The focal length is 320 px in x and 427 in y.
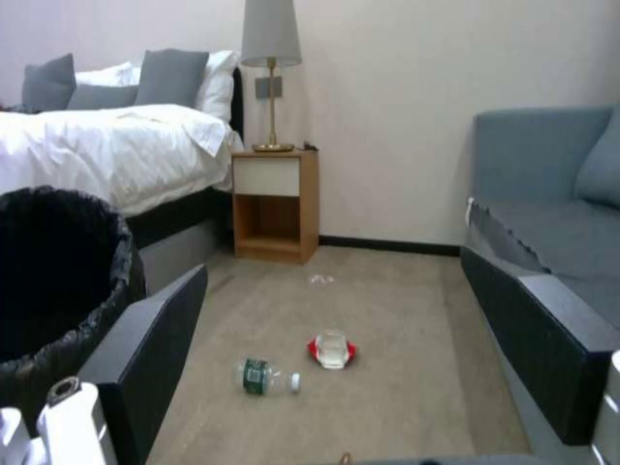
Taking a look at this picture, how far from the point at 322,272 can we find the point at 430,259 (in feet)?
1.99

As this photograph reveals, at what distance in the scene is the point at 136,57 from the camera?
212.4 cm

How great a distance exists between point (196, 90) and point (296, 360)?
1.28 m

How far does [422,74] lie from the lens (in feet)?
5.40

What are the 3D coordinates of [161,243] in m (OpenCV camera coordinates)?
(-0.619, 0.044, 1.311)

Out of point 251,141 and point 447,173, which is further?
point 251,141

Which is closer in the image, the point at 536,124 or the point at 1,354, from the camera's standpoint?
the point at 1,354

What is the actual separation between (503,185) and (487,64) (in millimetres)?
462

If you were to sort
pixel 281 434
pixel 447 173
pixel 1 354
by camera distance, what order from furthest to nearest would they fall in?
pixel 447 173 → pixel 281 434 → pixel 1 354

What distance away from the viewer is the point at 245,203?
5.917 ft

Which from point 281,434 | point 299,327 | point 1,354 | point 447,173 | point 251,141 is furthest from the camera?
point 251,141

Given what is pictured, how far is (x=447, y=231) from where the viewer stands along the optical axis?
1.74 metres

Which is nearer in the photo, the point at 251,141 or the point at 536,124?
the point at 536,124

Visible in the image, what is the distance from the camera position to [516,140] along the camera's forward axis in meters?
1.43

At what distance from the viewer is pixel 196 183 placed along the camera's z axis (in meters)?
1.43

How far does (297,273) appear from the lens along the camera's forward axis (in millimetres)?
1578

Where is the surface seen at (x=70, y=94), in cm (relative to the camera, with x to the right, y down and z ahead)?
(-141.7, -59.2, 185.4)

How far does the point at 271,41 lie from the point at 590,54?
1455 mm

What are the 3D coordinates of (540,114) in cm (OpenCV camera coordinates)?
(100.7, -37.6, 138.8)

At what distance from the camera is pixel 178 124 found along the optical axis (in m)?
1.40

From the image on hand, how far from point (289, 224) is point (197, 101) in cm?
73.4

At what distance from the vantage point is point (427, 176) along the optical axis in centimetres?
171.9

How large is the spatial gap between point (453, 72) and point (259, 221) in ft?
4.06
